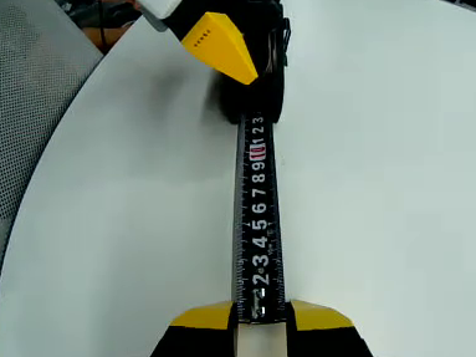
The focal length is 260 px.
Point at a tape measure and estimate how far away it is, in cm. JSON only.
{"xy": [260, 295], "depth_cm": 11.5}
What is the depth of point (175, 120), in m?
0.208
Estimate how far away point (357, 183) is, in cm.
16.2
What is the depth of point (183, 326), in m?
0.081
